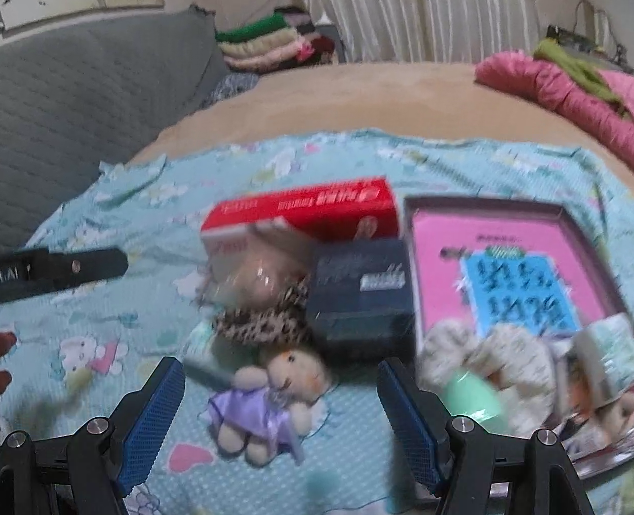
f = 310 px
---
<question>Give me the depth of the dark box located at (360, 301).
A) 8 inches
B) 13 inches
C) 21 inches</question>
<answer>A)</answer>
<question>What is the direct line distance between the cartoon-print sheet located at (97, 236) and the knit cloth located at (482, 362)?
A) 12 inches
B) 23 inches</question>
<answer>B)</answer>
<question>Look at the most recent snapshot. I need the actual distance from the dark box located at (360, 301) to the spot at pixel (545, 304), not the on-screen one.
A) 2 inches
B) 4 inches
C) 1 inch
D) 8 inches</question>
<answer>D)</answer>
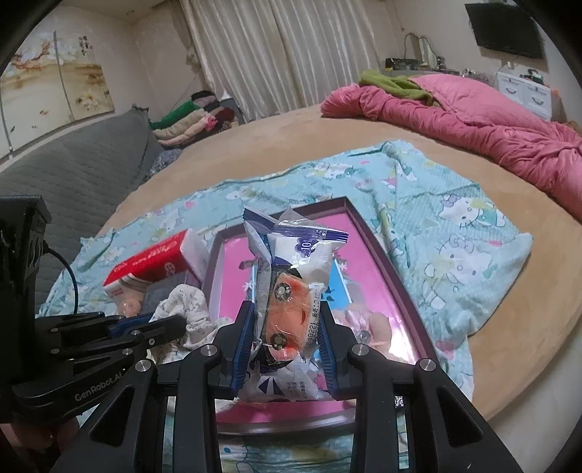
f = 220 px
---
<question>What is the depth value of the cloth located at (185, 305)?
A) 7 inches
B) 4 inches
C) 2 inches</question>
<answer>A)</answer>
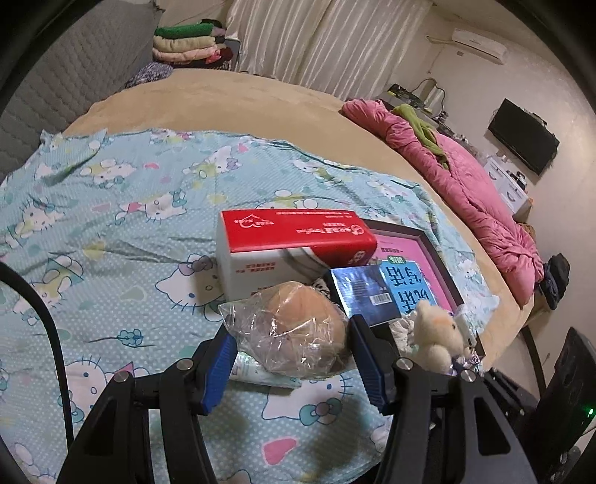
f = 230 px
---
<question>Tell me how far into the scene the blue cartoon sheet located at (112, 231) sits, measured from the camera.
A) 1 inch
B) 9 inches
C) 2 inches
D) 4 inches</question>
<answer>B)</answer>
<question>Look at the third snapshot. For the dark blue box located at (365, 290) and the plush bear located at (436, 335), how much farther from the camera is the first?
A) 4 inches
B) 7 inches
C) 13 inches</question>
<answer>A)</answer>
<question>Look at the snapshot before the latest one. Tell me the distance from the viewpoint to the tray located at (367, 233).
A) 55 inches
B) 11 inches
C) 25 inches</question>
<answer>B)</answer>
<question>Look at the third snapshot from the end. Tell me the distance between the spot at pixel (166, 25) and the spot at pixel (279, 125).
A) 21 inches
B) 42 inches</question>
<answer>B)</answer>
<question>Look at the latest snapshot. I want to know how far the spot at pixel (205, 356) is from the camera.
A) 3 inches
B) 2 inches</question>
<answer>A)</answer>
